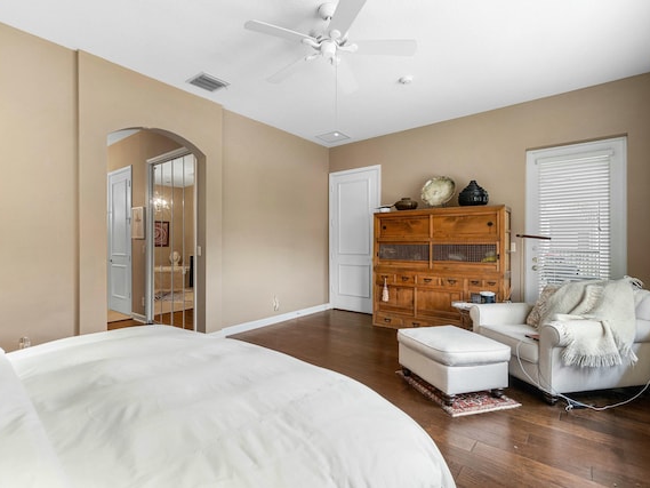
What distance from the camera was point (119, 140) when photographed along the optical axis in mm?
5161

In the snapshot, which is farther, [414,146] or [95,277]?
[414,146]

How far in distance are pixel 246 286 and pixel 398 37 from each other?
10.7ft

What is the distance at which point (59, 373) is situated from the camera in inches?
45.4

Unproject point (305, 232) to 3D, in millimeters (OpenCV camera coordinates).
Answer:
(-319, -183, 5484)

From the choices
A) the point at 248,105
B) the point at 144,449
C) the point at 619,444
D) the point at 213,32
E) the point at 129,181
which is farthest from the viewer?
the point at 129,181

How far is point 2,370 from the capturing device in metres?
1.05

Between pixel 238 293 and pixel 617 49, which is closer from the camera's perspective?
pixel 617 49

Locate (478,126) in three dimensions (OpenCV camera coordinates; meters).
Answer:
(1.94, -1.50, 4.42)

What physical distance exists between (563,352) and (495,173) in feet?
8.24

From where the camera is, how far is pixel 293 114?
4.43 metres

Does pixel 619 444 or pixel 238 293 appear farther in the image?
pixel 238 293

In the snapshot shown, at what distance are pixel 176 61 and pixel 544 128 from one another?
3942 millimetres

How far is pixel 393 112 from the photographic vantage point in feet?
14.3

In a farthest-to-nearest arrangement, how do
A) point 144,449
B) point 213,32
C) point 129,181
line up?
point 129,181 → point 213,32 → point 144,449

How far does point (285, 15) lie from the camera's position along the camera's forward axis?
8.11 feet

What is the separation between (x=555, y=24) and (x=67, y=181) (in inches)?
161

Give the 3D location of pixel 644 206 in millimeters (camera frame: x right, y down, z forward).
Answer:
(3074, -363, 3409)

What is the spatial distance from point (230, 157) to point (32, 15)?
2162mm

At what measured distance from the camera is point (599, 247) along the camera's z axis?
368 cm

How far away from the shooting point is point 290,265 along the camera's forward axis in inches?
205

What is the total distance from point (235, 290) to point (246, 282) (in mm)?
194

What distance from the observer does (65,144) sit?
2826 millimetres
